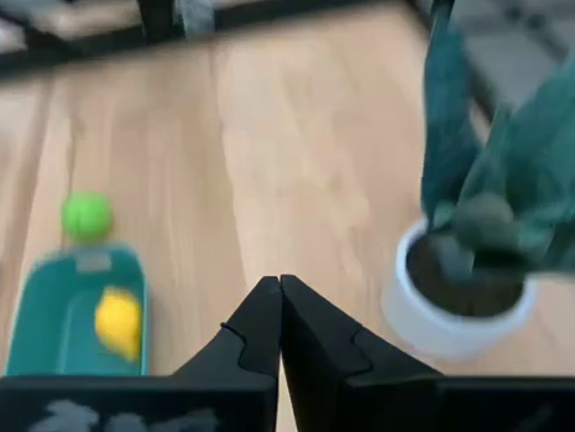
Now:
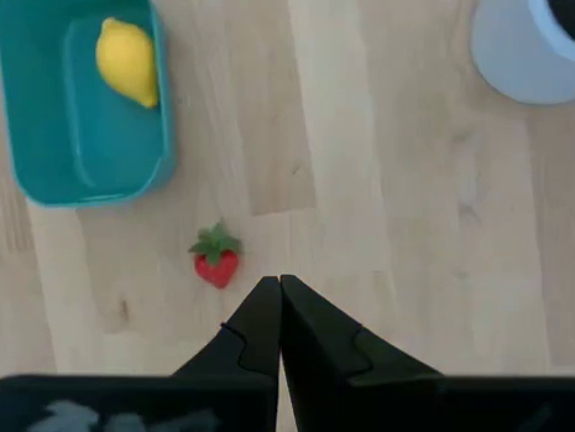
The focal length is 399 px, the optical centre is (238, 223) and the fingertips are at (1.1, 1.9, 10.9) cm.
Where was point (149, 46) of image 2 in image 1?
[138, 309]
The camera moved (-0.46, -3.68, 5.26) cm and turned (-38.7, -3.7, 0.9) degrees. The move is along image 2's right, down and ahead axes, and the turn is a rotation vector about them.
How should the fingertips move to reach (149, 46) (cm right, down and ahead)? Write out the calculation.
Match in image 1: (138, 309)
Lens distortion: small, but the shift is too small to rely on once the turn is undone
Estimated depth ≈ 26.3 cm
Right of the camera = (x − centre x) × depth ÷ focal length = (149 − 238) × 26.3 ÷ 399 = -5.9 cm
Down from the camera = (y − centre y) × depth ÷ focal length = (46 − 223) × 26.3 ÷ 399 = -11.7 cm
From the fingertips = (right, down, depth) − fingertips = (-5.9, -11.7, 26.3) − (1.1, 1.9, 10.9) = (-7.0, -13.6, 15.4) cm
If I closed now, would that point be between the fingertips? no
